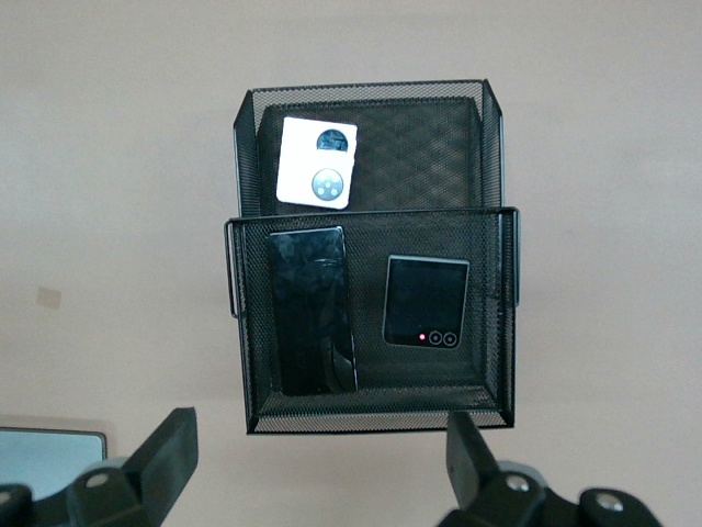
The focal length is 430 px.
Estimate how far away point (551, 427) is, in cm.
53.8
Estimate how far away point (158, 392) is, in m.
0.546
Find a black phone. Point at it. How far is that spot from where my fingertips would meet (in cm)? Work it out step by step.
Where the fingertips would meet: pixel (325, 419), depth ≈ 16.4 cm
Black phone: pixel (308, 258), depth ≈ 40.4 cm
Forward = object depth - fingertip depth = 40.4 - 16.4 = 24.0 cm
Right of the fingertips ≈ -3.2 cm
Down from the fingertips ≈ -6.6 cm
Distance = √(forward² + right² + down²) = √(24.0² + (-3.2)² + (-6.6)²) = 25.1 cm
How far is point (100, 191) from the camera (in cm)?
52.0
